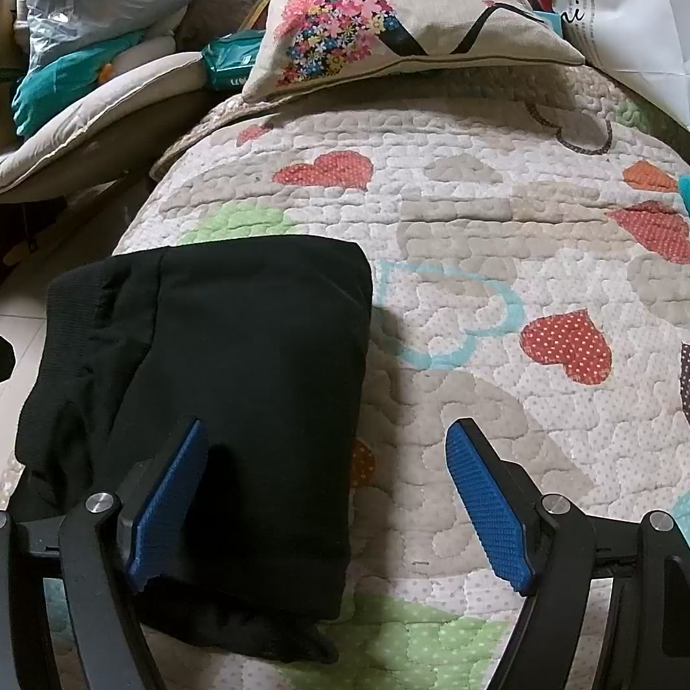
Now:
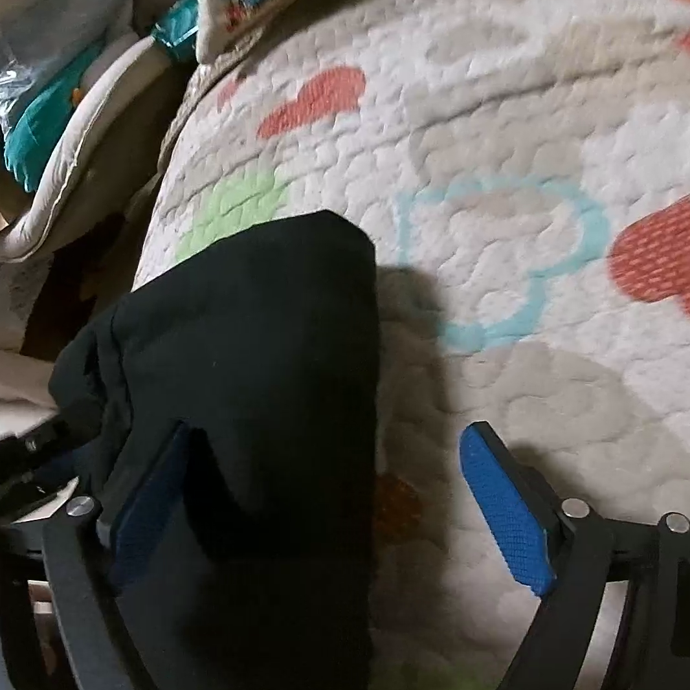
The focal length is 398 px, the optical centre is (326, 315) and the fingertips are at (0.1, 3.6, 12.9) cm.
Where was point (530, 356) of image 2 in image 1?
[460, 379]
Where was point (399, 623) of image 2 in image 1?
[353, 553]
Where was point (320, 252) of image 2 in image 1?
[346, 270]
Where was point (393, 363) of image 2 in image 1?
[363, 365]
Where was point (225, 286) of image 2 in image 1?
[277, 264]
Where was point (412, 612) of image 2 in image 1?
[365, 542]
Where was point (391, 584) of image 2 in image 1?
[347, 520]
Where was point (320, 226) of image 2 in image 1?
[349, 252]
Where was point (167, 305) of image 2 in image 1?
[211, 263]
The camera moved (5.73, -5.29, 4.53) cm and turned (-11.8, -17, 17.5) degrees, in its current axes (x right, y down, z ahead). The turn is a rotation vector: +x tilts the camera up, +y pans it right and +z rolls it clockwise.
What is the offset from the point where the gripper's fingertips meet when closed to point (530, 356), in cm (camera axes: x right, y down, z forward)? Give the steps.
In image 1: (460, 379)
Lens distortion: significant, but it mostly cancels in the depth
Without the rotation = (460, 379) rotated by (11.8, 17, -17.5) degrees = (612, 230)
Shift in y = 230 − 356 = -126 px
Pixels from centre = 230 − 315 = -85 px
Depth = (focal length × move down − pixels from centre × move ahead) ÷ shift = (398 × (-5.29) − (-85) × 4.53) ÷ (-126) = (-2105.42 − (-385.05)) ÷ (-126) = -1720.37 ÷ (-126) = 13.7 cm
Right of the camera ≈ 7.8 cm
Down from the camera ≈ 1.6 cm
From the fingertips = (right, down, depth) − fingertips = (7.8, 1.6, 13.7) − (0.1, 3.6, 12.9) = (7.7, -2.0, 0.8) cm
Between the fingers? no
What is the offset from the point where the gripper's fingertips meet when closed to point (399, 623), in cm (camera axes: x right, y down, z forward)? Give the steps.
In image 1: (353, 553)
Lens distortion: too large to triangulate
Estimated depth ≈ 11.0 cm
Right of the camera ≈ 2.6 cm
Down from the camera ≈ 11.0 cm
From the fingertips = (right, down, depth) − fingertips = (2.6, 11.0, 11.0) − (0.1, 3.6, 12.9) = (2.5, 7.4, -1.9) cm
Between the fingers? no
